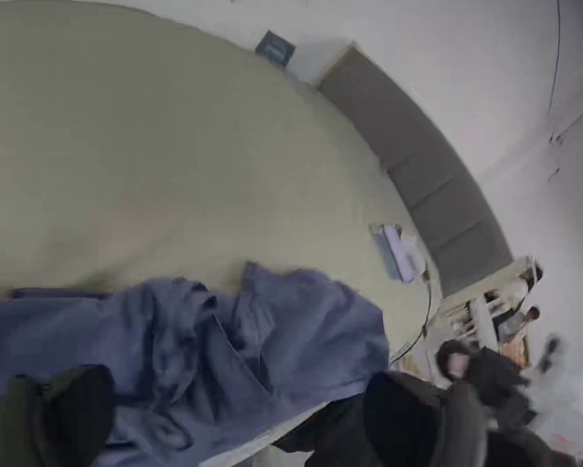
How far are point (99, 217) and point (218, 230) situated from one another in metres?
0.127

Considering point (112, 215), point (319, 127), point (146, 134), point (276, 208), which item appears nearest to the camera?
point (112, 215)

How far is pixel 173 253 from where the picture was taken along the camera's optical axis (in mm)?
216

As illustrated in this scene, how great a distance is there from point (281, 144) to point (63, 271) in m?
0.446

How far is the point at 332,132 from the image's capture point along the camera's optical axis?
2.632 ft

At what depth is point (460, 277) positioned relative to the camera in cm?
71.5

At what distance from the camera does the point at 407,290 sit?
1.991 feet

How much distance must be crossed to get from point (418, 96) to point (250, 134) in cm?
175.7

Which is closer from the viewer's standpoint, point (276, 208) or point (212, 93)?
point (276, 208)

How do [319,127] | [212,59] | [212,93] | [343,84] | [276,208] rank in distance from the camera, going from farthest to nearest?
1. [343,84]
2. [319,127]
3. [212,59]
4. [212,93]
5. [276,208]

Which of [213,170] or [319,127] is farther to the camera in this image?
[319,127]

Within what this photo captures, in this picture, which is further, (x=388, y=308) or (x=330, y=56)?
(x=330, y=56)

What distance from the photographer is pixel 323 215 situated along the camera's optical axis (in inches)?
18.39

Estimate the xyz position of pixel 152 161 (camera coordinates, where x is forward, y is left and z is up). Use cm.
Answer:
(25.1, 15.4, 8.6)

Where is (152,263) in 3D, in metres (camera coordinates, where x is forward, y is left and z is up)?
(0.196, 0.120, -0.025)

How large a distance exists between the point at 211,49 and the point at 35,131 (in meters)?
0.637

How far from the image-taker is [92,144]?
20.3 centimetres

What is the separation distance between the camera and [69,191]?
16.6 centimetres

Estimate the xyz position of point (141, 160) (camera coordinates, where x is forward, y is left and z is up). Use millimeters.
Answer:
(240, 162, 87)

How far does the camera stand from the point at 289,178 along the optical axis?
1.462 ft

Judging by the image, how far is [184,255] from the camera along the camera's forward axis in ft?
0.733

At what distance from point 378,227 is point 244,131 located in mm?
424

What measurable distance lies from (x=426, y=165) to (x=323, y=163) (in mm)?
470
